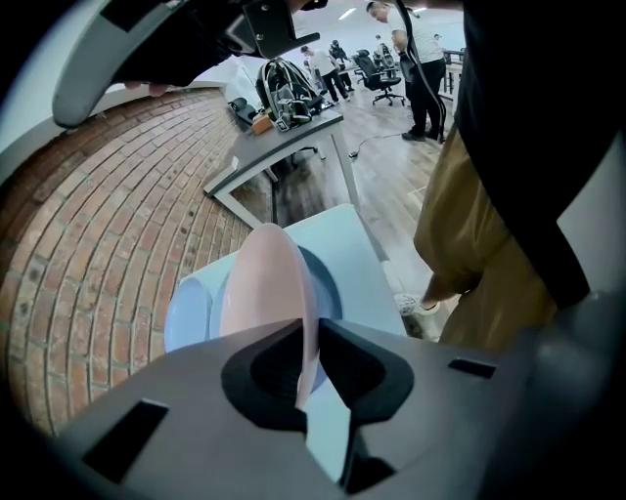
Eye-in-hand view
(1) depth check: the blue plate at pixel x=329, y=287 vs pixel x=208, y=273, which is farther
Solution: That's pixel x=208, y=273.
(2) distance from pixel x=231, y=241 to the blue plate at pixel x=329, y=287?
Solution: It's about 30.8 inches.
(3) Estimate how far from the lens pixel x=399, y=215 is.
Solution: That's 39.8 inches.
(4) Tell me: pixel x=242, y=130 or pixel x=374, y=352, which is nearer the camera?
Solution: The nearer one is pixel x=374, y=352.
(5) Identify the one closer to the camera: pixel x=352, y=293 or pixel x=231, y=241.
Solution: Going with pixel x=352, y=293.
(6) Report the point-to-point distance between pixel x=399, y=215 and pixel x=208, y=273.
Solution: Looks like 46.9 inches.
